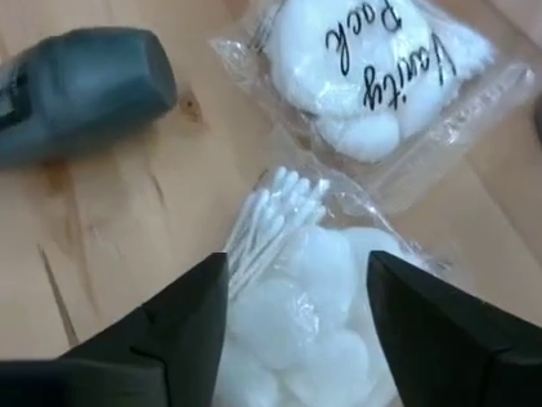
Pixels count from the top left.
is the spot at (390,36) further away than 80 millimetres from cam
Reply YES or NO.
YES.
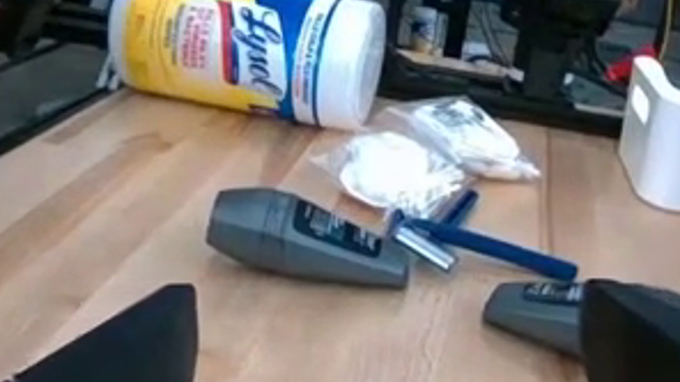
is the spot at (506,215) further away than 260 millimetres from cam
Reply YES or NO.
YES.
